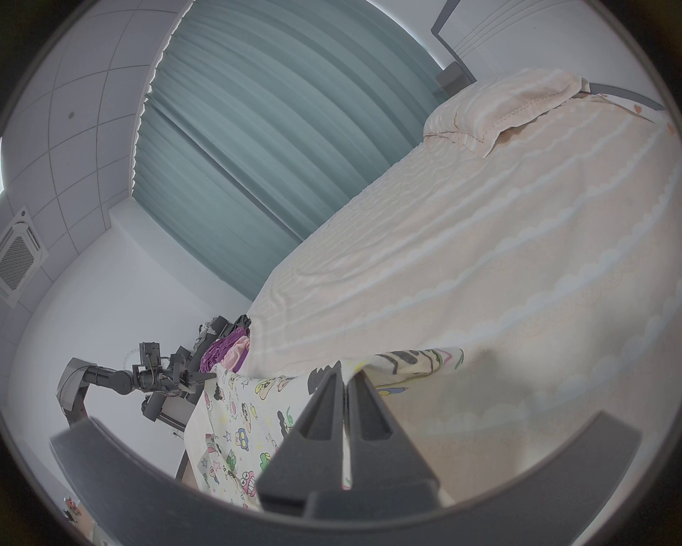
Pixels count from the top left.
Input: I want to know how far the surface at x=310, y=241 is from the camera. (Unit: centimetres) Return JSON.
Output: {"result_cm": 114.6}
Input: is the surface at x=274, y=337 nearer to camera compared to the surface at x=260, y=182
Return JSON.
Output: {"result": true}
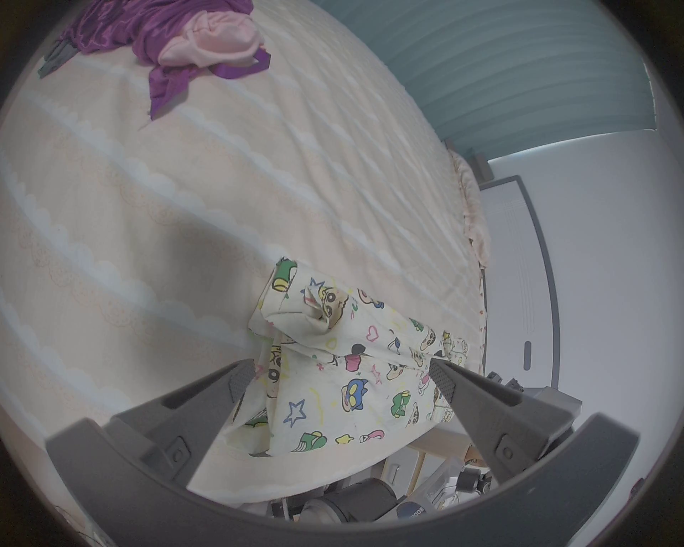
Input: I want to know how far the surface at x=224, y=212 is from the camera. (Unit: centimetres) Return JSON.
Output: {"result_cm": 13.1}
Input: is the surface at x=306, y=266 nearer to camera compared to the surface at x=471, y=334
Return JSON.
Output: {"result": true}
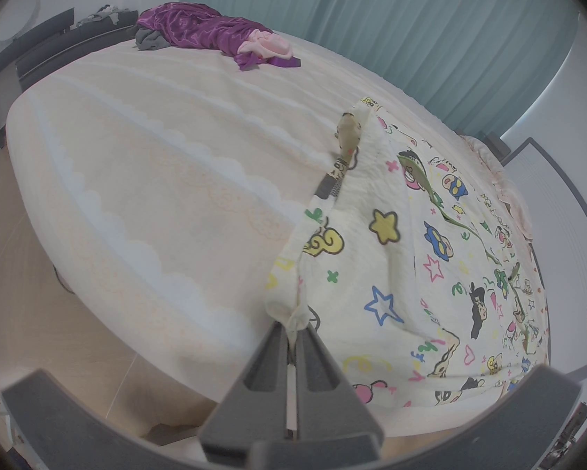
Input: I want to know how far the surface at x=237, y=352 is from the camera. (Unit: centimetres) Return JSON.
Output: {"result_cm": 7.3}
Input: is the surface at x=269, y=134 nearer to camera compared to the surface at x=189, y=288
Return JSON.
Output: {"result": false}
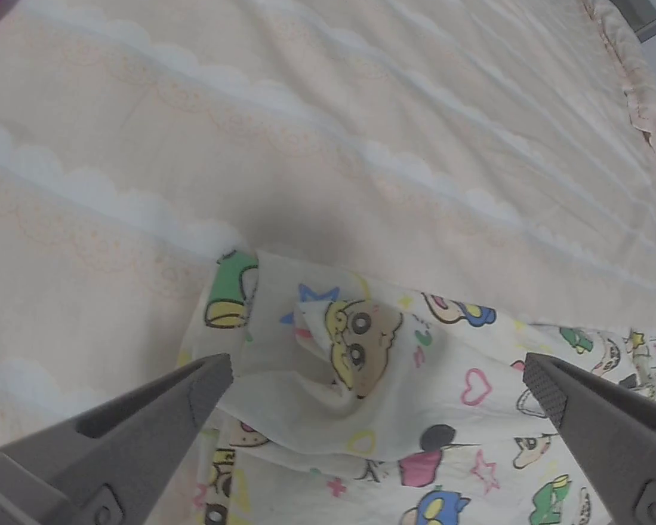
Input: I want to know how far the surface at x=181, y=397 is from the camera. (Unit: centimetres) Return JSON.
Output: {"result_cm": 7.6}
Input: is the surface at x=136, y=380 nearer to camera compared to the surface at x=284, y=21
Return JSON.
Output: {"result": true}
